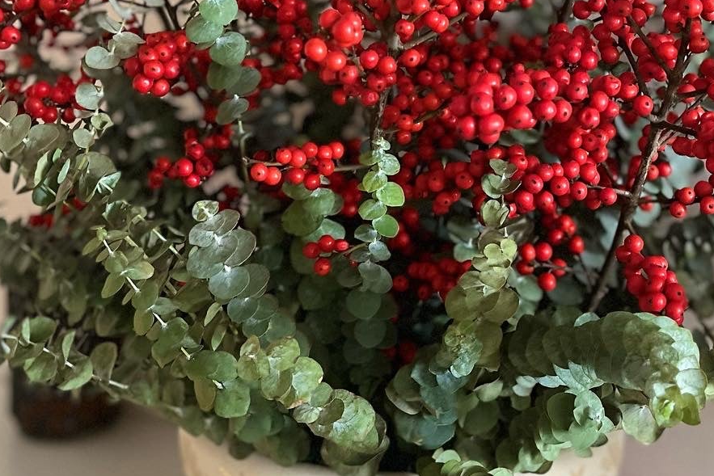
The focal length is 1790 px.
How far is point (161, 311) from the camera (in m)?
0.898
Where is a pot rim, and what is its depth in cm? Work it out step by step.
Location: (378, 474)
Edge pixels: (182, 444), (618, 452)
Size in pixels = sqrt((618 - 182)^2 + (452 - 444)^2) = 436 px
Actual size ≈ 23.1 cm
Distance from the camera = focal length * actual size / size in pixels = 1790 * 23.1 / 436 = 94.8 cm
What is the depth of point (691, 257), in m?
1.058
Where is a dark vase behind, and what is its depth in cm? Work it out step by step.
Location: (56, 403)
Edge pixels: (9, 301), (90, 433)
Size in pixels = sqrt((90 - 9)^2 + (433 - 301)^2) = 155 px
Actual size ≈ 12.1 cm
Distance from the camera = focal length * actual size / size in pixels = 1790 * 12.1 / 155 = 139.7 cm
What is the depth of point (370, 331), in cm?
95.7
